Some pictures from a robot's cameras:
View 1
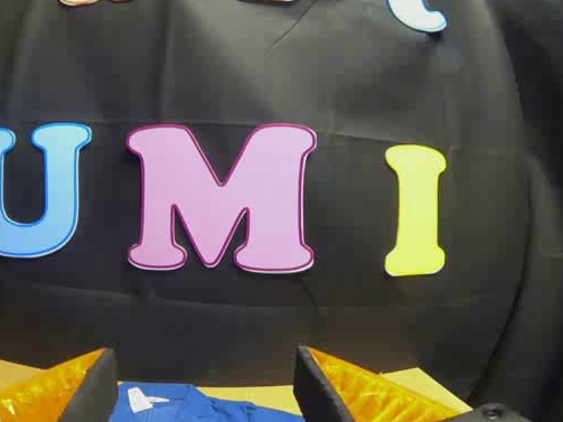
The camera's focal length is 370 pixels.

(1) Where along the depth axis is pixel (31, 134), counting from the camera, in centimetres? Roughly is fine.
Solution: 59 cm.
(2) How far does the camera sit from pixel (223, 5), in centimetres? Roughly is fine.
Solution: 69 cm.
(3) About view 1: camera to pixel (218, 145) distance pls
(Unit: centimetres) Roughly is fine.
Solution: 67 cm.
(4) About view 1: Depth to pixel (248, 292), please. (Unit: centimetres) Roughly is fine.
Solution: 69 cm.
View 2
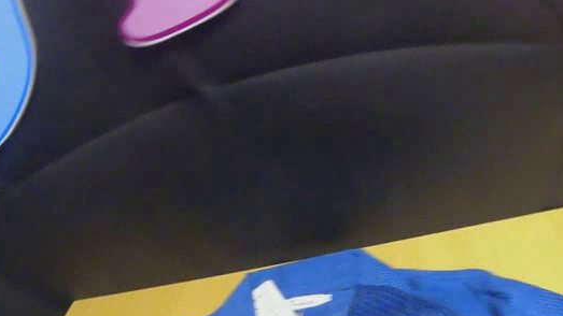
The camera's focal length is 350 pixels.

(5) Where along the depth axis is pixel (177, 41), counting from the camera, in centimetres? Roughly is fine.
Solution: 29 cm.
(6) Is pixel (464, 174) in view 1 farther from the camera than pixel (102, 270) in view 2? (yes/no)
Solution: Yes.
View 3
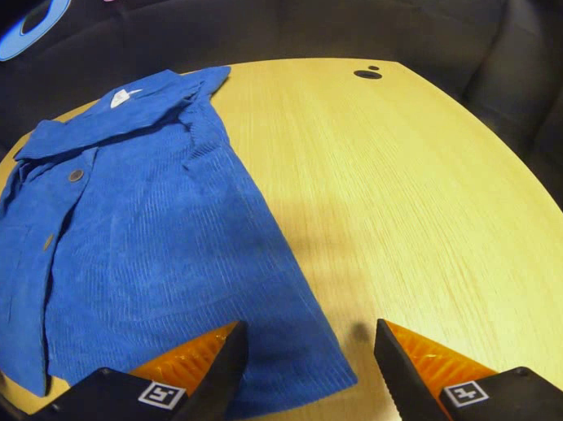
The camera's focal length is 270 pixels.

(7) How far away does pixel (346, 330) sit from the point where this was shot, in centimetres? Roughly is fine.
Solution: 14 cm.
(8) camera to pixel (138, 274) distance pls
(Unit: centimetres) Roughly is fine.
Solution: 17 cm.
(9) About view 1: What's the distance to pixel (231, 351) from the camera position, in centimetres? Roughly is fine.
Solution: 70 cm.
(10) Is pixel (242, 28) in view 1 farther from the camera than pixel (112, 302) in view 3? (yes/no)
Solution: Yes.
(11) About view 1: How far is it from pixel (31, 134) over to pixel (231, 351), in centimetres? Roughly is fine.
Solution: 67 cm.
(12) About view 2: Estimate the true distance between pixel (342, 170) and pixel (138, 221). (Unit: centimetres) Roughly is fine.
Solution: 27 cm.
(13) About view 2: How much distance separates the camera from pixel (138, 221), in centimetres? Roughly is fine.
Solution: 41 cm.
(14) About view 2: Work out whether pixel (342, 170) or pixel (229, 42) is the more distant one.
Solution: Pixel (342, 170).
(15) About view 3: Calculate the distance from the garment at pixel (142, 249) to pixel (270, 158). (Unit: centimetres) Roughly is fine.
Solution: 15 cm.
